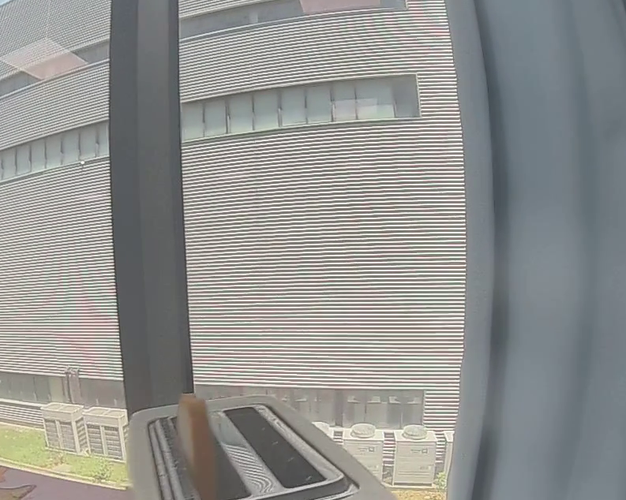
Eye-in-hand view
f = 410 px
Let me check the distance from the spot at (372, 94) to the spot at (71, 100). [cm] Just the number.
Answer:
62.8
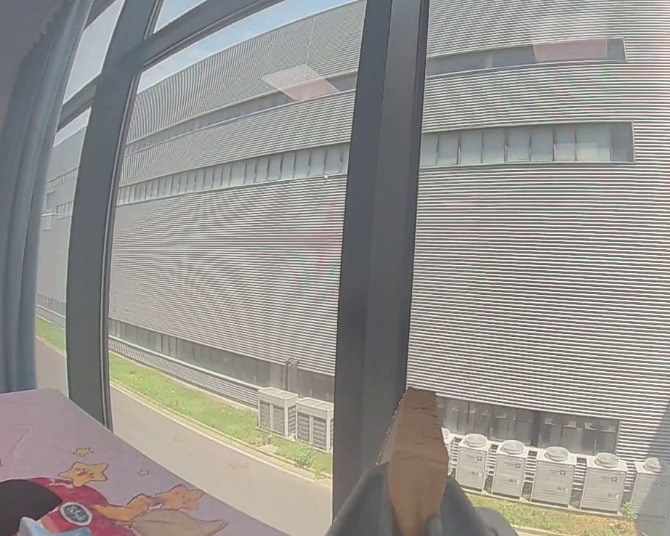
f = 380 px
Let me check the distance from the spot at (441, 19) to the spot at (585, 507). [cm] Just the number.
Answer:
94.9
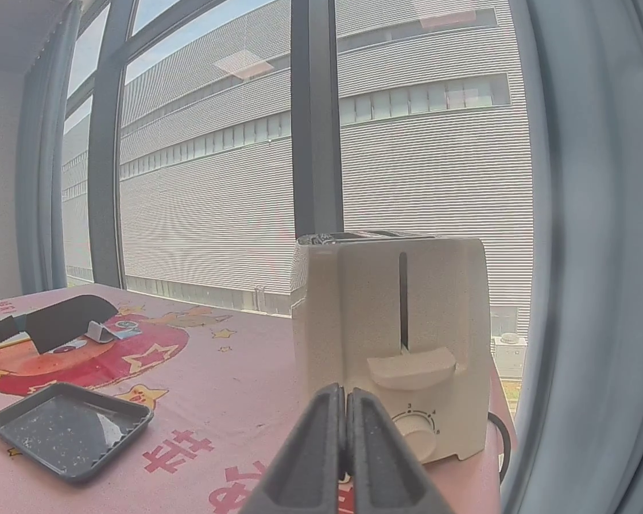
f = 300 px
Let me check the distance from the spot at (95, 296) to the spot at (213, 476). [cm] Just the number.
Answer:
43.3
